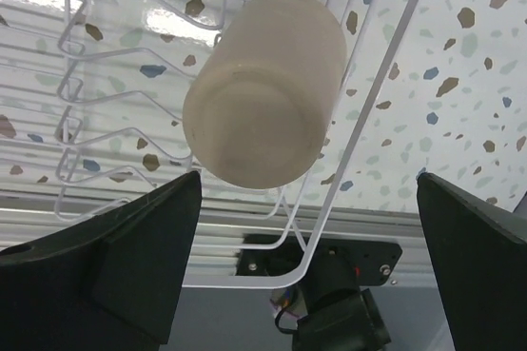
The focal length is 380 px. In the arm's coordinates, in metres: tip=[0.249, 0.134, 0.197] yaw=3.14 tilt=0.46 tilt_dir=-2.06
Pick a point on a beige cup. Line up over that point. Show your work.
Beige cup: at (259, 103)
Where the gripper would land: (301, 164)
Gap right in the image ≈ -0.015 m
Gap up in the image ≈ 0.028 m
Image right, in the arm's axes = (cos(yaw), sin(yaw)) = (cos(3.14), sin(3.14)) = (-1.000, 0.002)
Image up, in the arm's axes = (-sin(yaw), cos(yaw)) = (-0.002, -1.000)
Move = gap right * image right + gap up * image up = -0.015 * (-1.000, 0.002) + 0.028 * (-0.002, -1.000) = (0.015, -0.028) m
Goal = tip + move = (0.249, 0.134) + (0.015, -0.028) = (0.264, 0.106) m
Distance to move = sqrt(0.015^2 + (-0.028)^2) = 0.032 m
Lined up before moving (within 0.02 m)? 0.032 >= 0.02, so no
